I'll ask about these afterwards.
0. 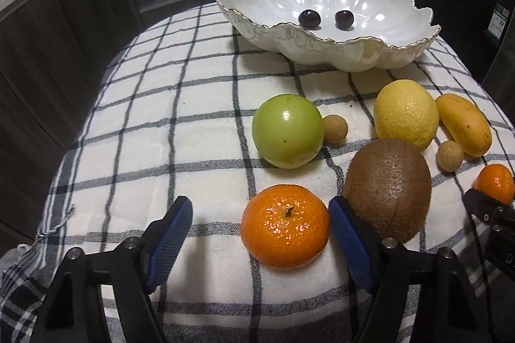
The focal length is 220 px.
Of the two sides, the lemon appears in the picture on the right.
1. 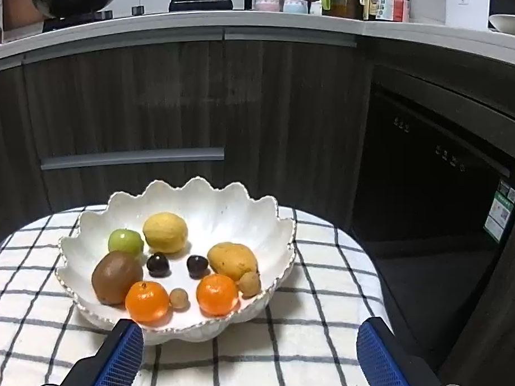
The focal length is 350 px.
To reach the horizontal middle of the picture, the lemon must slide right.
